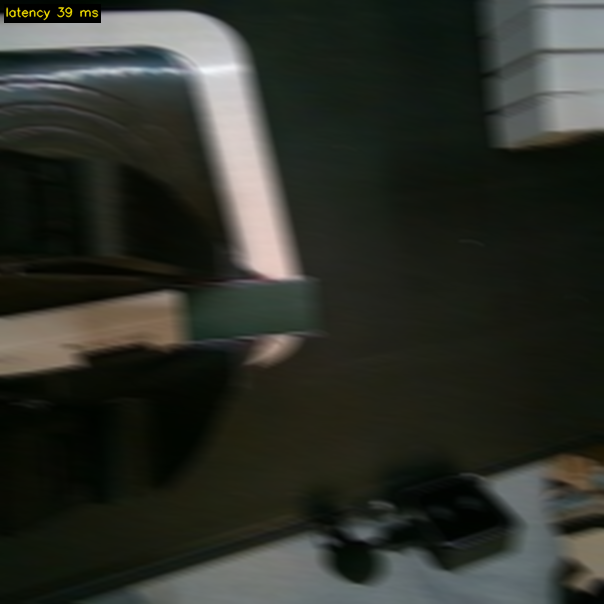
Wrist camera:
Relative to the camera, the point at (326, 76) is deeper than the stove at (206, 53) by 3 cm.
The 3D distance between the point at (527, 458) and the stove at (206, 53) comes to 30 cm.
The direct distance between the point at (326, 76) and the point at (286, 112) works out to 3 cm.
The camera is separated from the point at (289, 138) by 21 cm.
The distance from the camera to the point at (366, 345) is 23 cm.
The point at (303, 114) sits 21 cm from the camera.
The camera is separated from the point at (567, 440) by 28 cm.
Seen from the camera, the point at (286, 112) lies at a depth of 20 cm.
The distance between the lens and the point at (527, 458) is 27 cm.
